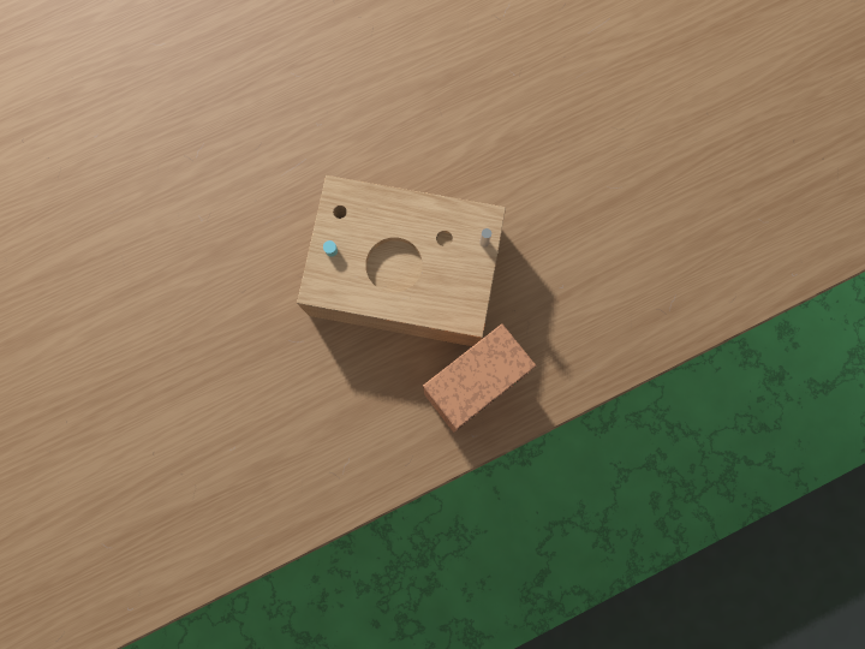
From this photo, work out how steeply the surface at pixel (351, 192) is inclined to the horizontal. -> 0°
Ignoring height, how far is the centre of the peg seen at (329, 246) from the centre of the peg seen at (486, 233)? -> 5 in
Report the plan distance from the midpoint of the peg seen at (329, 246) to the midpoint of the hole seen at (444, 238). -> 4 in
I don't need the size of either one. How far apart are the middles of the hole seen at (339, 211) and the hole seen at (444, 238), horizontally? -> 4 in
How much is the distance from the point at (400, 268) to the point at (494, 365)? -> 5 in
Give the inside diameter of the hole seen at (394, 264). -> 2 in
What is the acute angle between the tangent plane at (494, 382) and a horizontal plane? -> 0°
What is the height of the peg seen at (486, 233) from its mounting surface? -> 1 in
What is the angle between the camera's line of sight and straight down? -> 10°
